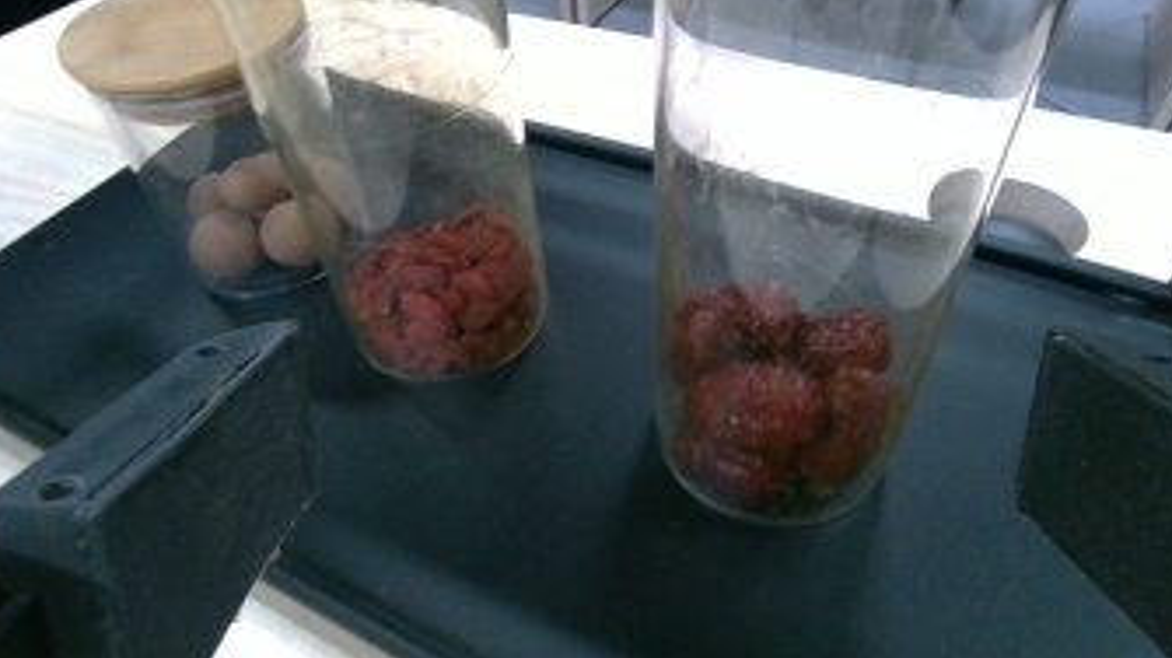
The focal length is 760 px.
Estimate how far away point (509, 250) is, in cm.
21.6
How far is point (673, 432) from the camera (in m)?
0.197
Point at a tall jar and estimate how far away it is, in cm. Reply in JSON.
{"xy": [393, 124], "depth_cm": 17.1}
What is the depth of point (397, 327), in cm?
21.9
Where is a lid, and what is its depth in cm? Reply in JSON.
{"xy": [145, 43], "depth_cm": 21.4}
